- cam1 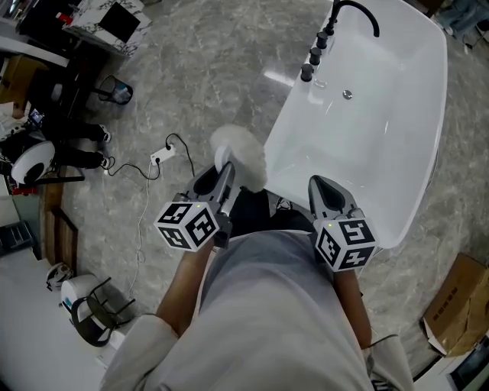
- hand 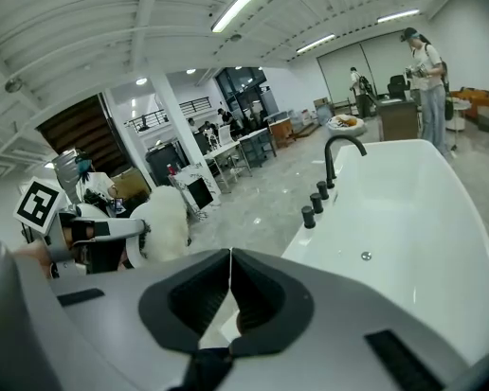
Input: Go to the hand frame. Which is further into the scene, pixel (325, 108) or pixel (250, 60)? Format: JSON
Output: {"value": "pixel (325, 108)"}
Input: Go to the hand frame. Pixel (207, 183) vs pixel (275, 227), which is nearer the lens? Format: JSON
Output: {"value": "pixel (275, 227)"}
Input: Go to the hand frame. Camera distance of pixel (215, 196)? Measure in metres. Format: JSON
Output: {"value_m": 2.28}
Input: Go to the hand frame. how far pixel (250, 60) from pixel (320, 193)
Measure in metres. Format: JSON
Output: {"value_m": 4.50}
